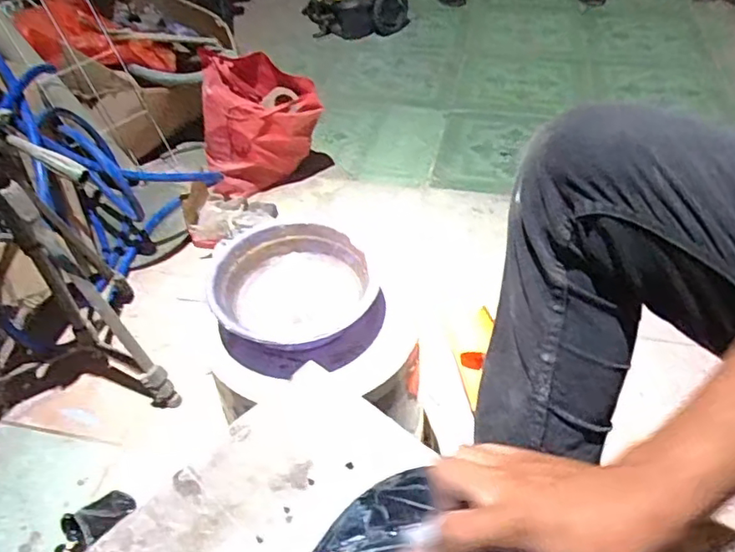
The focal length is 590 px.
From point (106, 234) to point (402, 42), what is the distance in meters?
1.210

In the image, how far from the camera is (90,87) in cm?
134.0

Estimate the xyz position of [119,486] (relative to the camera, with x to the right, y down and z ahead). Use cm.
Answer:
(-39.1, 33.2, 92.7)

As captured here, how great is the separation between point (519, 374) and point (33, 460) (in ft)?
2.766

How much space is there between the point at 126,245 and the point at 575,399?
1.097m

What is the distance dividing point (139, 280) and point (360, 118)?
0.778 m

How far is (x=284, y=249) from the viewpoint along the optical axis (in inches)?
30.01

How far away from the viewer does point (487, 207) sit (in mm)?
1283

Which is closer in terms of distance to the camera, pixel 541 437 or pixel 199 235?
pixel 541 437

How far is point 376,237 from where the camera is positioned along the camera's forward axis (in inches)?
53.48

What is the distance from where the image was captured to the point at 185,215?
1.262 meters

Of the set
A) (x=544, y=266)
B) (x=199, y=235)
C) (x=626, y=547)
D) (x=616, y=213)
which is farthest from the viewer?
(x=199, y=235)

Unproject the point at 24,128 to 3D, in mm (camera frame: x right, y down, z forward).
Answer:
(-571, -246, 977)

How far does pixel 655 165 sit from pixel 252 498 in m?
0.407

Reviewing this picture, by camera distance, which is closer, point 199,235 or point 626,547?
point 626,547

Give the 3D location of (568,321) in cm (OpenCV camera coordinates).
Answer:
(16.6, 3.8, 48.4)

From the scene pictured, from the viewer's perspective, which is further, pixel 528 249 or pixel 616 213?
pixel 528 249

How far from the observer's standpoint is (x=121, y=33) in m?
1.433

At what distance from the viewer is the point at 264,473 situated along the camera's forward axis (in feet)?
1.637

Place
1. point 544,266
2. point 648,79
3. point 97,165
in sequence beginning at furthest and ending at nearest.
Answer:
point 648,79
point 97,165
point 544,266

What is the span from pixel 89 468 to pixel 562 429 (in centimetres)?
78.6

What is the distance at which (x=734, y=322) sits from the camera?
45.7 centimetres

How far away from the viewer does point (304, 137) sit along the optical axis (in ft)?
4.511
